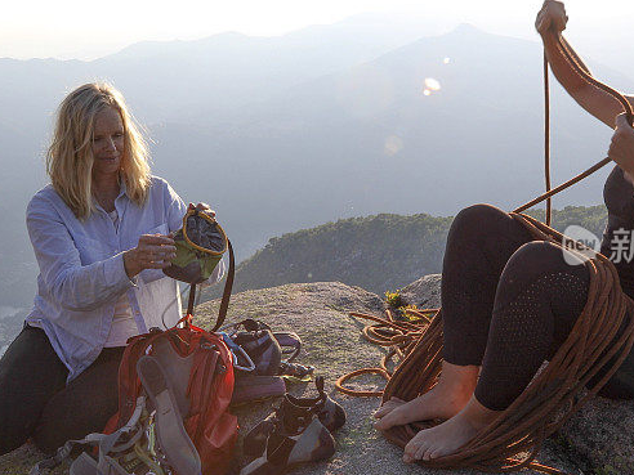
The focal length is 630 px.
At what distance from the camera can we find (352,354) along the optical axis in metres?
4.08

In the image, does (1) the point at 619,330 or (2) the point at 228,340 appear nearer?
(1) the point at 619,330

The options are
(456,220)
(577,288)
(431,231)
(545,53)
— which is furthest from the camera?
(431,231)

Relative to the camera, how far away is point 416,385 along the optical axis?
3.05 meters

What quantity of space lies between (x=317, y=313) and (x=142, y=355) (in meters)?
2.35

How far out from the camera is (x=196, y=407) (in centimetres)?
286

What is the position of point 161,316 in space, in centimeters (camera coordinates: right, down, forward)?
(-84, 43, 345)

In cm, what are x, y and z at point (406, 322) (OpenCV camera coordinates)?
(63, 60, 446)

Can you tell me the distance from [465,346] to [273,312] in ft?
9.38

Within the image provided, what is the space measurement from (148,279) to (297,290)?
2.99 metres

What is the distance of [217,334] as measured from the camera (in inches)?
132

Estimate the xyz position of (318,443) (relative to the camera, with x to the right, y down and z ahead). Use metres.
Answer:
(0.01, 0.88, 2.70)

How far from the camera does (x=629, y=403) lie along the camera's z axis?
274 centimetres

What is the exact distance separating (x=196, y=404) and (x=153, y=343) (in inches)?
13.9

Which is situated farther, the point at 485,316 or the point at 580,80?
the point at 580,80

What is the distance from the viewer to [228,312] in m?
5.67

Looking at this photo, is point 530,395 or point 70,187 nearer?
point 530,395

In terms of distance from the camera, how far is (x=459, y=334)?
8.65 feet

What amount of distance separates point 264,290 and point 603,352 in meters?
4.37

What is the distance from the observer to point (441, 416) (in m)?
2.72

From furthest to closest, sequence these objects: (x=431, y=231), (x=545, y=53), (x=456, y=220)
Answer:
(x=431, y=231) → (x=545, y=53) → (x=456, y=220)

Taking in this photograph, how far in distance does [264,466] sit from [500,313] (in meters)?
1.18

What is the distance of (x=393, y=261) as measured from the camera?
36.3 metres
